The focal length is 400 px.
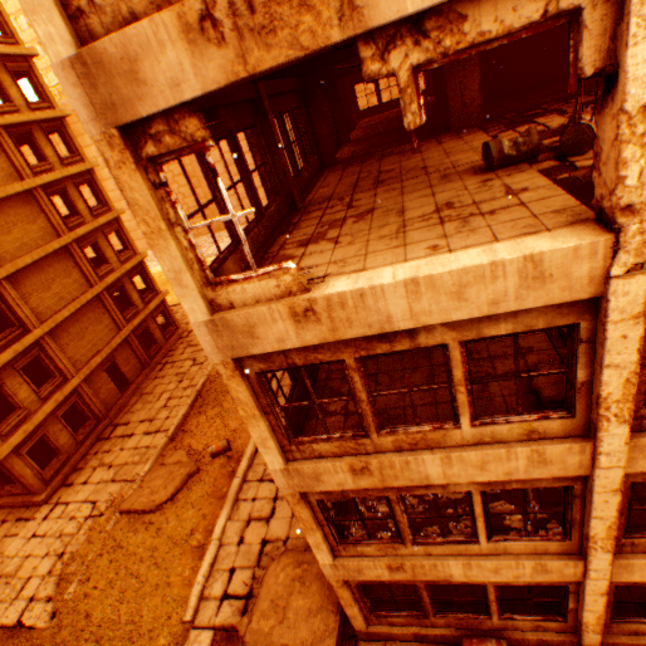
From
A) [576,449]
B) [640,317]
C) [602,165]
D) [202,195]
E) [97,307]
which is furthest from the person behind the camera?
[202,195]

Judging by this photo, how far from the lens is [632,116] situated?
3535 mm

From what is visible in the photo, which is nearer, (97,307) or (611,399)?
(611,399)

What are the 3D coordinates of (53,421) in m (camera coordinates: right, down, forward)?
(-13.60, 5.01, 19.97)

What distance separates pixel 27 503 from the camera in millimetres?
18667

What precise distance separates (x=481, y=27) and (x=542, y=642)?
450 inches

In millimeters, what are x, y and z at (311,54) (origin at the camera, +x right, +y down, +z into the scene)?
(-109, -2384, 3730)

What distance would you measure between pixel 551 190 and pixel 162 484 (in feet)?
55.5

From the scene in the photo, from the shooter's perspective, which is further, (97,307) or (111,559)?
(97,307)

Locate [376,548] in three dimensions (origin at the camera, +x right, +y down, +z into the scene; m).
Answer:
(1.07, 4.54, 7.83)

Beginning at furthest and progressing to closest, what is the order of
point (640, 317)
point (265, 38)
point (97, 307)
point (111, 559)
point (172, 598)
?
point (97, 307) > point (111, 559) > point (172, 598) > point (640, 317) > point (265, 38)

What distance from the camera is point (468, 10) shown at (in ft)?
11.5

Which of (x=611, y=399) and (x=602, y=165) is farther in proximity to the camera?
(x=611, y=399)

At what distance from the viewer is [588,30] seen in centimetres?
347

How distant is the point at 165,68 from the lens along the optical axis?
3.94m

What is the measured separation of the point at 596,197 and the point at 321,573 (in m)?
11.1

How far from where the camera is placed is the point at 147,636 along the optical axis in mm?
11290

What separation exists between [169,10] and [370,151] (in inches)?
446

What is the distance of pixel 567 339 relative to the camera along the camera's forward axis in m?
4.98

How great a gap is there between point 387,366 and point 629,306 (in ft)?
15.3

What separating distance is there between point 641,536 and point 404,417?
14.4ft

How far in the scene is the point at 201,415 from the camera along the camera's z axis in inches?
835

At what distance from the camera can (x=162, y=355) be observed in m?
28.2
